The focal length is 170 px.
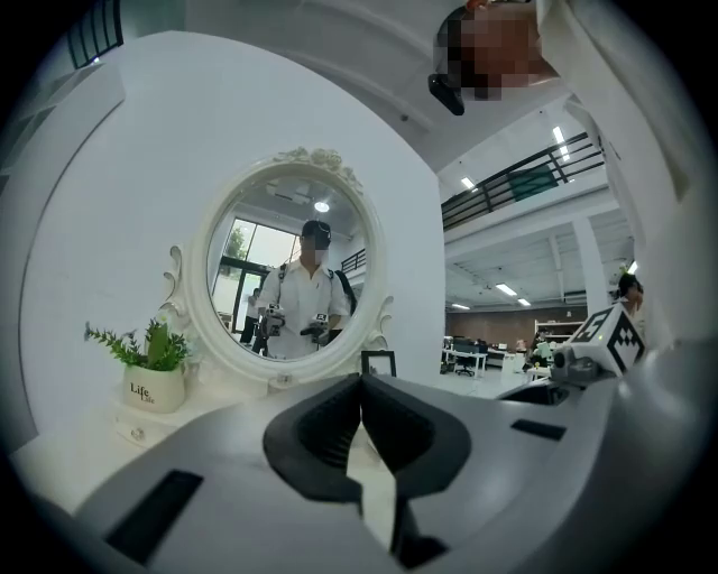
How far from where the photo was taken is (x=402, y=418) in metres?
0.06

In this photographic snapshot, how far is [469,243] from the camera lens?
2.40 meters

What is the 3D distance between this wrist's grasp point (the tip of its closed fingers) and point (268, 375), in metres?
0.34

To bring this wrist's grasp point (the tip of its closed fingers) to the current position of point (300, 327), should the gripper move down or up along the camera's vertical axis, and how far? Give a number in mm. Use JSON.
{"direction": "down", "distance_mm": 50}

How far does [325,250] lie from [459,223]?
10.364 ft

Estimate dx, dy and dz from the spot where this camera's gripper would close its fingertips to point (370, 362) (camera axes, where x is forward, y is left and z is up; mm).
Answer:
(344, -29, -154)

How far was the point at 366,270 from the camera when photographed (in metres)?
0.54

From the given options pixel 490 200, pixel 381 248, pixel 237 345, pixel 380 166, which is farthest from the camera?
pixel 490 200

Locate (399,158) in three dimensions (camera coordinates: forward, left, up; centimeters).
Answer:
(75.8, -22.6, 69.7)

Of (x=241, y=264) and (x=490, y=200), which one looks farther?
(x=490, y=200)

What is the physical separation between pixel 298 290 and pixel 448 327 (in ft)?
19.77

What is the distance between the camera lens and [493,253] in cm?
243.2

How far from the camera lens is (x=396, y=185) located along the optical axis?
69.2cm

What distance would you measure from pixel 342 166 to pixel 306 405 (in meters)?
0.64

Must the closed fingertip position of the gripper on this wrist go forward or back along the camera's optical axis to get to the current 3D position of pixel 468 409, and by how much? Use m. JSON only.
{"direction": "back", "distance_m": 0.059}

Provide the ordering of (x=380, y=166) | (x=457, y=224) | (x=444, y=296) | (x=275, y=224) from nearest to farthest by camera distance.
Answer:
(x=275, y=224)
(x=380, y=166)
(x=444, y=296)
(x=457, y=224)

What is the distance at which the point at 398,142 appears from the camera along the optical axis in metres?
0.79

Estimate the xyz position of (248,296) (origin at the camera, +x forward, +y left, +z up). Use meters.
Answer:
(0.382, 0.273, -0.019)

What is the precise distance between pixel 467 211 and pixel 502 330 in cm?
426.3

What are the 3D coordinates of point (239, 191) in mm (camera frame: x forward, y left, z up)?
(367, 320, 267)

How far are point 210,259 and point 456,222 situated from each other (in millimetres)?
3456

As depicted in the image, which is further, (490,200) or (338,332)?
(490,200)

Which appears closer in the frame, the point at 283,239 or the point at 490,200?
the point at 283,239

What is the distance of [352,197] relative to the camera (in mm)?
536

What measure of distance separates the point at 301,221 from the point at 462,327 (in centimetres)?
625.3

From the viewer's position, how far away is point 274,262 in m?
0.43

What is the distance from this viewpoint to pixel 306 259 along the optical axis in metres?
0.47
